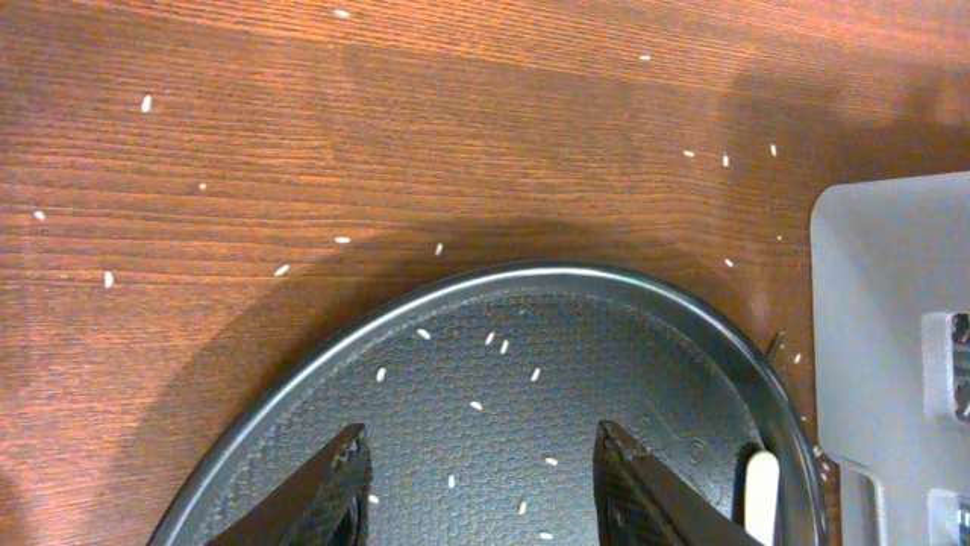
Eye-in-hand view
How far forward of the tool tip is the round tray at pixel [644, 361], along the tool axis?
approximately 14.8cm
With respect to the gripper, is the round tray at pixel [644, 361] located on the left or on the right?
right
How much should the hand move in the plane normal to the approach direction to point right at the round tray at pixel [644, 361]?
right by 8.6cm, down by 8.8cm
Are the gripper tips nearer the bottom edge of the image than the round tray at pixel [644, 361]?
yes
